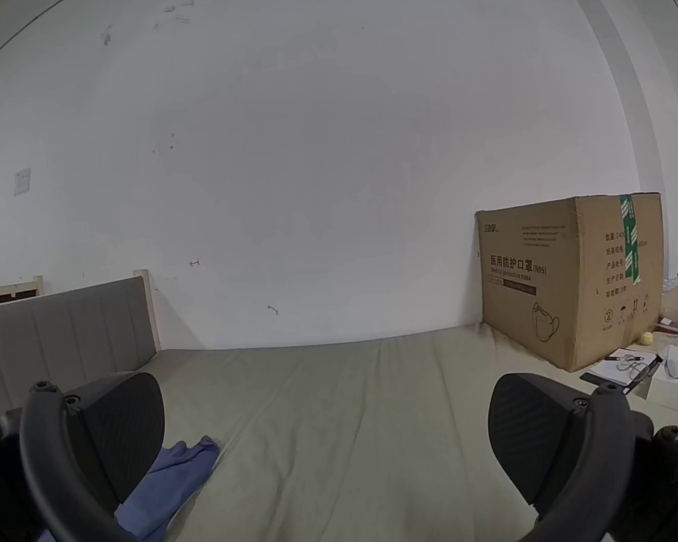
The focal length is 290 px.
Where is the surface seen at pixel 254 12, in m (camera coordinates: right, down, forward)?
(-0.424, -1.291, 1.030)

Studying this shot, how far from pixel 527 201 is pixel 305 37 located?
1.329 m

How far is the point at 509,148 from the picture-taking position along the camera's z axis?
1161 mm

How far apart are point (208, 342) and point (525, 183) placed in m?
1.662

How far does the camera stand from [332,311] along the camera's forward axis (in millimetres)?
1218

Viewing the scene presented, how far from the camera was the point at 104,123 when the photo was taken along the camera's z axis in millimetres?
1056

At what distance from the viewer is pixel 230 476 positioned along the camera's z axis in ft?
1.513

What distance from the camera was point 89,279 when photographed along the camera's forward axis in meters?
1.149

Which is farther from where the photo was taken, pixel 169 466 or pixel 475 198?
pixel 475 198

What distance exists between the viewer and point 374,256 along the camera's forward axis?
120.0cm

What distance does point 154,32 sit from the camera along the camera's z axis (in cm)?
100.5

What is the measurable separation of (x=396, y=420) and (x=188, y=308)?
0.999 meters

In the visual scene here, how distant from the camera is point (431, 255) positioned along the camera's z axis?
1.210 metres

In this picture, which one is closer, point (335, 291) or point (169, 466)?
point (169, 466)

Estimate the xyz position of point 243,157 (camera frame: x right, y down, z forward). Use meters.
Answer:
(-0.408, -0.477, 1.128)

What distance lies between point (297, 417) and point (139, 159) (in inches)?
50.75

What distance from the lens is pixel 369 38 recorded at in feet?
3.525

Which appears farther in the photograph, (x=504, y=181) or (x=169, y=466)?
(x=504, y=181)

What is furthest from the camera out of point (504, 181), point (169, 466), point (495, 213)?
point (504, 181)

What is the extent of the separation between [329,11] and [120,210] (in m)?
1.432

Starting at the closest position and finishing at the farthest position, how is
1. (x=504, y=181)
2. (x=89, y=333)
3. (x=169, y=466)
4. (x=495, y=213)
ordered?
(x=169, y=466)
(x=89, y=333)
(x=495, y=213)
(x=504, y=181)

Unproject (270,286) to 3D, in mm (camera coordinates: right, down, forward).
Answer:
(-283, 68, 1197)

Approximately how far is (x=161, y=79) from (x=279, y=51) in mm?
619
